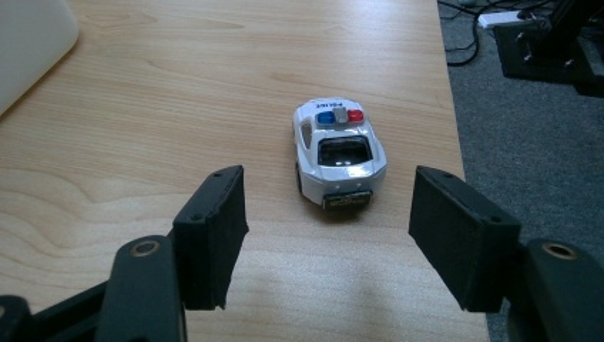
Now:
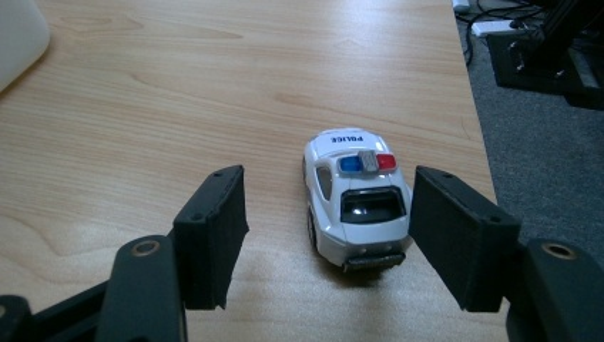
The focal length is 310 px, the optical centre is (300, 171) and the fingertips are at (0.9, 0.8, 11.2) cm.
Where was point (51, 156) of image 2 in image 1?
[84, 127]
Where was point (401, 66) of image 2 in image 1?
[383, 47]
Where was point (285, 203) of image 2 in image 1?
[278, 160]
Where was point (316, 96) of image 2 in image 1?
[307, 74]
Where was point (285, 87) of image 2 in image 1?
[280, 68]
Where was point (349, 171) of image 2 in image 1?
[324, 123]
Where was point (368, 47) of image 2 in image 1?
[355, 32]
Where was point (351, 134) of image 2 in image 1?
[333, 101]
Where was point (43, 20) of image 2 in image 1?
[73, 18]
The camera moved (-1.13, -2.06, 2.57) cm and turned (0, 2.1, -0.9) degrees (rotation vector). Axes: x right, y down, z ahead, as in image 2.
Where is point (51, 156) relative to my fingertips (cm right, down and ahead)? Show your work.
Match in image 1: (84, 127)
Lens distortion: small
Without the rotation = (84, 127) rotated by (0, -2.1, 0.9) degrees = (67, 122)
Shift in y = 122 - 156 = -34 px
Pixels from centre = 122 - 171 = -49 px
Depth = (focal length × move down - pixels from centre × move ahead) / shift = (310 × (-2.06) - (-49) × 2.57) / (-34) = (-638.6 - (-125.93)) / (-34) = -512.67 / (-34) = 15.1 cm
Right of the camera = (x - centre x) × depth / focal length = (51 - 300) × 15.1 / 310 = -12.1 cm
Down from the camera = (y - centre y) × depth / focal length = (156 - 171) × 15.1 / 310 = -0.7 cm
From the fingertips = (right, down, depth) - fingertips = (-12.1, -0.7, 15.1) - (0.9, 0.8, 11.2) = (-13.0, -1.5, 3.9) cm
Between the fingers? no
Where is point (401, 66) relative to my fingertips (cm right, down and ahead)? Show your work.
Match in image 1: (383, 47)
Lens distortion: small
Without the rotation = (383, 47) rotated by (0, -2.1, 0.9) degrees = (373, 49)
Shift in x = 373 - 401 = -28 px
Pixels from centre = 373 - 300 = 73 px
Depth = (focal length × move right - pixels from centre × move ahead) / shift = (310 × (-1.13) - 73 × 2.57) / (-28) = (-350.3 - 187.61) / (-28) = -537.91 / (-28) = 19.2 cm
Right of the camera = (x - centre x) × depth / focal length = (401 - 300) × 19.2 / 310 = 6.3 cm
Down from the camera = (y - centre y) × depth / focal length = (66 - 171) × 19.2 / 310 = -6.5 cm
From the fingertips = (right, down, depth) - fingertips = (6.3, -6.5, 19.2) - (0.9, 0.8, 11.2) = (5.4, -7.3, 8.0) cm
Between the fingers? no
